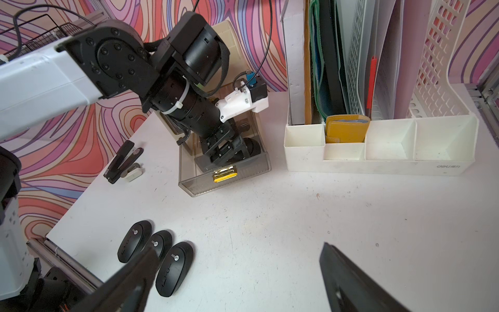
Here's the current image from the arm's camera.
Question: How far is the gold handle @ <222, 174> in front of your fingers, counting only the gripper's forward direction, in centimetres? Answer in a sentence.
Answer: In the pointing direction, the distance still to close between the jaws and the gold handle @ <222, 174> is 24.7 centimetres.

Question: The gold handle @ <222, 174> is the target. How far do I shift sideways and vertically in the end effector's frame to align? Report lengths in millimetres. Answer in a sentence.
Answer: To line the gripper up with the gold handle @ <222, 174> in its own frame, it should move 43 millimetres left and 108 millimetres down.

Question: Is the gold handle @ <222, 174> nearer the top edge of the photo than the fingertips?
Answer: Yes.

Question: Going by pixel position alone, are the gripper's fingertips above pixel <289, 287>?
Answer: Yes.

